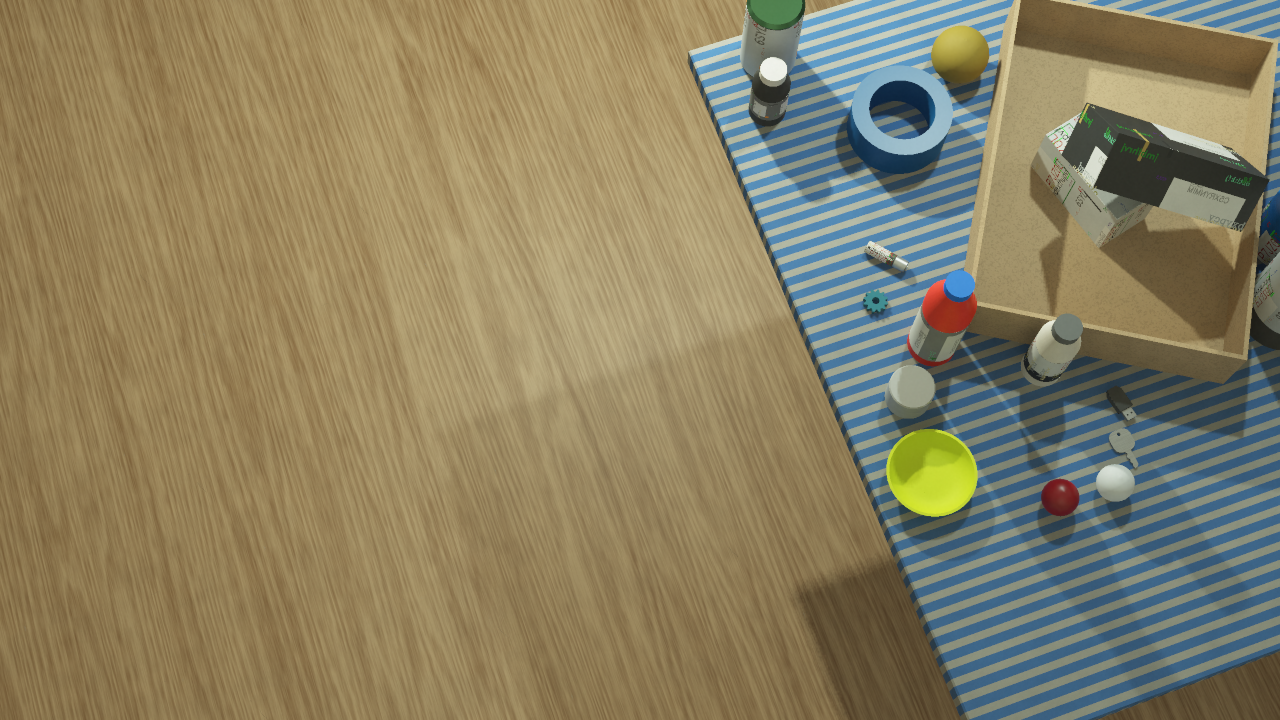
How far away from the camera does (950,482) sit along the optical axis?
70.84 inches

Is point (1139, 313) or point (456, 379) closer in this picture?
point (1139, 313)

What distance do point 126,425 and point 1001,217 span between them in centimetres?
142.7

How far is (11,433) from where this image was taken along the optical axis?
2.606 meters

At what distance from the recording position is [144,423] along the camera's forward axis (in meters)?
2.614

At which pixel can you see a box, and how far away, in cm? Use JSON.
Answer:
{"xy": [1164, 167], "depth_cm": 173.7}

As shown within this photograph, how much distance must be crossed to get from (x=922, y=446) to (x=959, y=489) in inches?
2.39

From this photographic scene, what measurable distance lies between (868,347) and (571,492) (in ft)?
2.748

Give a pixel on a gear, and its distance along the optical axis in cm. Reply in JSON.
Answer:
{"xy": [875, 297], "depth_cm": 187.1}

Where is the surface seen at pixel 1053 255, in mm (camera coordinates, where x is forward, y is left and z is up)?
(1895, -468, 118)

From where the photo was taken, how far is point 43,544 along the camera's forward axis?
2545 mm

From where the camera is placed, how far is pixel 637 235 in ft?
8.970

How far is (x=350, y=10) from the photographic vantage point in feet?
9.438

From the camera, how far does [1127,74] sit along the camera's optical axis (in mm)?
1977

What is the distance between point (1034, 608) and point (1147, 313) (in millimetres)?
367

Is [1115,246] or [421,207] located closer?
[1115,246]

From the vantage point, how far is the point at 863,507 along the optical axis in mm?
2578

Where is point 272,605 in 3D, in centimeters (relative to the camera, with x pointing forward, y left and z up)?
(251.6, 55.2, -36.9)

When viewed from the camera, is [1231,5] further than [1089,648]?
Yes
